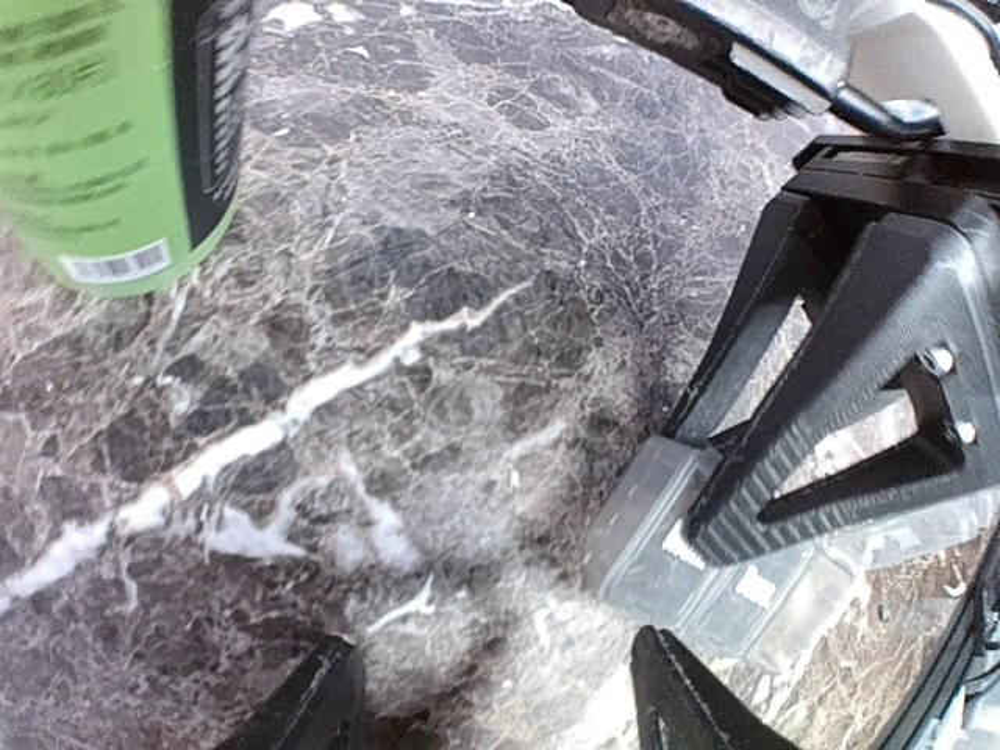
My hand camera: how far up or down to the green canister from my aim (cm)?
up: 9.7 cm
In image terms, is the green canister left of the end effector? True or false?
true
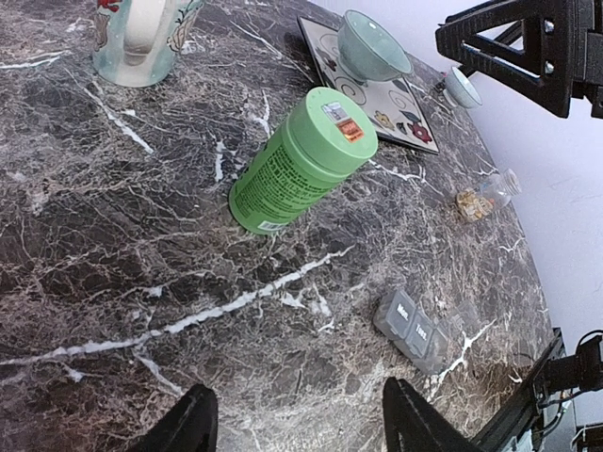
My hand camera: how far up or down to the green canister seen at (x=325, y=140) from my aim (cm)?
up: 6.3 cm
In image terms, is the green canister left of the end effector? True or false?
false
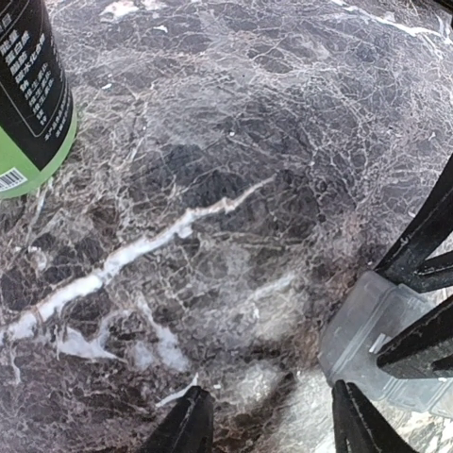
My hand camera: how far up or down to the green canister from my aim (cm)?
up: 8.9 cm
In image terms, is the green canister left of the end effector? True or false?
true
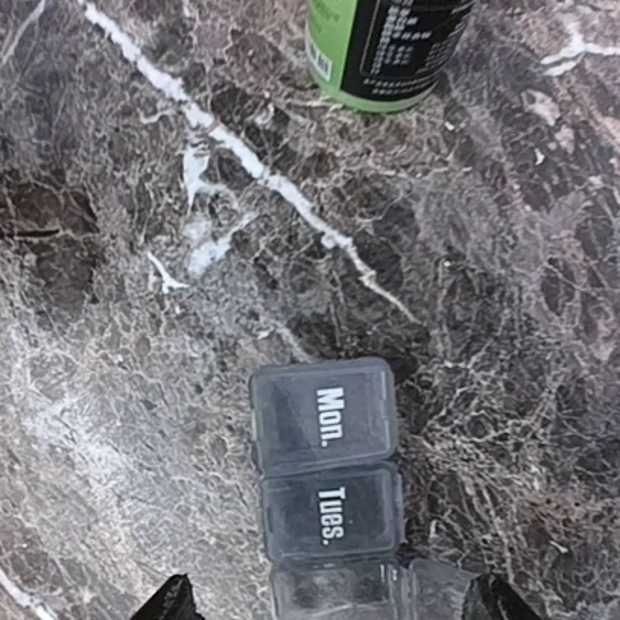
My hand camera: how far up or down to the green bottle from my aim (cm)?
up: 10.8 cm
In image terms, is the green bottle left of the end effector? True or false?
false
